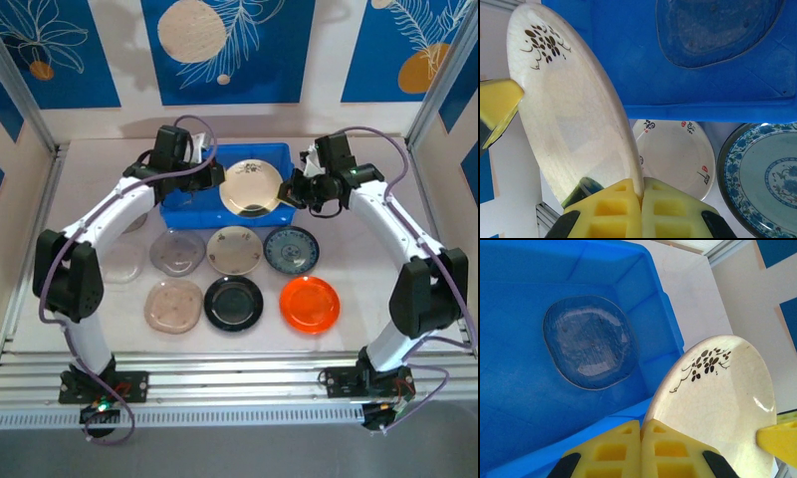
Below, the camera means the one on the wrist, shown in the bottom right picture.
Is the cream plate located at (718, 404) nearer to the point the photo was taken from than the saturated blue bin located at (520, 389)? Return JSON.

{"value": true}

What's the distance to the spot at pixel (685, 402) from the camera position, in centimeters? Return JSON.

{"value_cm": 12.4}

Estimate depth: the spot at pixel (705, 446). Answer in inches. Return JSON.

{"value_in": 2.6}

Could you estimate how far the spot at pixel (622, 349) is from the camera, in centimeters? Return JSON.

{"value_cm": 31.9}

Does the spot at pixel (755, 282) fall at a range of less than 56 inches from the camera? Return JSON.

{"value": true}

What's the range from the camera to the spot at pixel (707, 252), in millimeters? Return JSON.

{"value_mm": 644}

